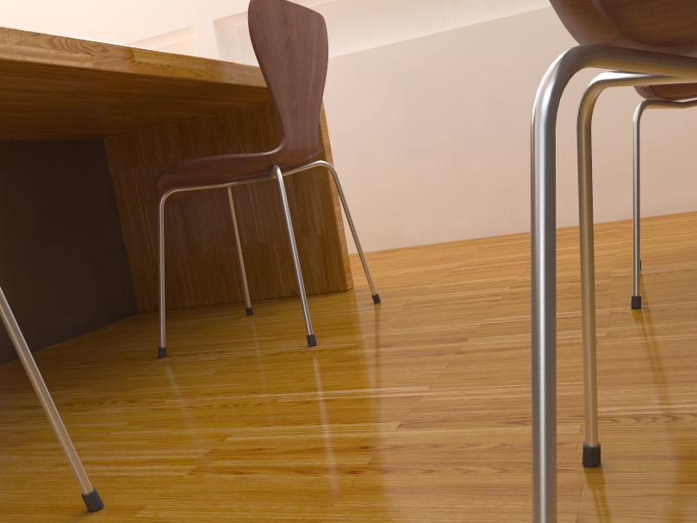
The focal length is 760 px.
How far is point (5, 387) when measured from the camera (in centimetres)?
161

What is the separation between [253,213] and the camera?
87.8 inches

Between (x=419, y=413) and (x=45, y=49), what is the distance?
768 millimetres

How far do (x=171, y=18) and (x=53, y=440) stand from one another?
8.30 feet

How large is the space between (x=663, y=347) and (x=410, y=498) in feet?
1.81

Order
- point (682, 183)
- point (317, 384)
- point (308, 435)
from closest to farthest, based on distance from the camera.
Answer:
point (308, 435) < point (317, 384) < point (682, 183)

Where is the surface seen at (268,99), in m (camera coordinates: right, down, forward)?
(-0.22, -0.44, 2.07)

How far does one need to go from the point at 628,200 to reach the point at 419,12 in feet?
3.72

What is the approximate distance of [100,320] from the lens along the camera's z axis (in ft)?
7.41

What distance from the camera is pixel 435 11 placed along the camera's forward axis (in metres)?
3.11

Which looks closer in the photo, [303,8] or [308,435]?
[308,435]

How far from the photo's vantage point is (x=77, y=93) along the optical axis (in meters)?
1.45

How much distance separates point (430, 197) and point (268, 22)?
1.60m

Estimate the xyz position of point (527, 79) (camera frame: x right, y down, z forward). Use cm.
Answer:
(66, -66, 282)

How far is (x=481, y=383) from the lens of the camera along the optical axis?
1.08 metres

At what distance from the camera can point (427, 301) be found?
1791 mm

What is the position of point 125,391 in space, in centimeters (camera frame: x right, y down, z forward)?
(-41, 24, 139)

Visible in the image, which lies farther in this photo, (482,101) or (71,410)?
(482,101)

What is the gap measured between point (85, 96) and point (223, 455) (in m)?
0.87

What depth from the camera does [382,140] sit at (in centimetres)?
305

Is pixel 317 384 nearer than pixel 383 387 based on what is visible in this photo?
No

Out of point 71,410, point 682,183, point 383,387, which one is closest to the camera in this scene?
point 383,387

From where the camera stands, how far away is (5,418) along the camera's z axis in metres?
1.34
